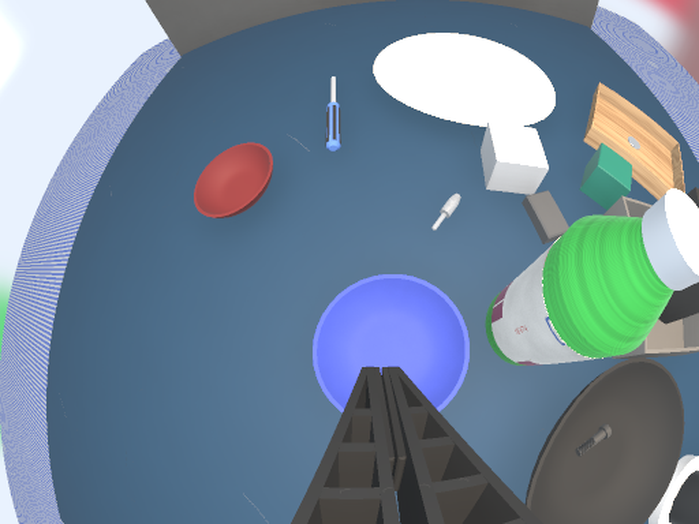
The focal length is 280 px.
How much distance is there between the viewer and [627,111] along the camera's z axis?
0.734 feet

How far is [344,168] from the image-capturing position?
26.2cm

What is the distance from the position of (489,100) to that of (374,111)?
13.8 cm

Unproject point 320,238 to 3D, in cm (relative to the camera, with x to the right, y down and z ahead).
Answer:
(-2.5, -2.0, 23.8)

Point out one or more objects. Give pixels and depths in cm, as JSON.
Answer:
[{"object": "bottle", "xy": [598, 285], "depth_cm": 7.1}, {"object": "bowl", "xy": [392, 337], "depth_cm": 19.4}, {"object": "bolt", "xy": [594, 438], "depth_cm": 12.4}, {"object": "block", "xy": [545, 216], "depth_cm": 19.4}, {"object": "plug", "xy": [447, 209], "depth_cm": 21.7}]

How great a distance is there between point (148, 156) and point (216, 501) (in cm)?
47.7

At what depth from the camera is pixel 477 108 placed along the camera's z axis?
10.30 inches

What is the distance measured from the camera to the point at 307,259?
23.3cm

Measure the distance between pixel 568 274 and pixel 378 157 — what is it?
212 millimetres

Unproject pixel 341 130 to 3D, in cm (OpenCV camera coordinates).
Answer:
(-0.8, -14.3, 28.3)

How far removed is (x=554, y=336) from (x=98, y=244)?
1.694ft

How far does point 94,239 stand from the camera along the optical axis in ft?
1.036

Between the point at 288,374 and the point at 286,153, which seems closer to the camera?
the point at 288,374

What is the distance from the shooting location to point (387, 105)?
0.945ft

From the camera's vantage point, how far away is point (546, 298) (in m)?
0.099

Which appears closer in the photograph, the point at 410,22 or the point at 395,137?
the point at 395,137

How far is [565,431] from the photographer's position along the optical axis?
0.452ft
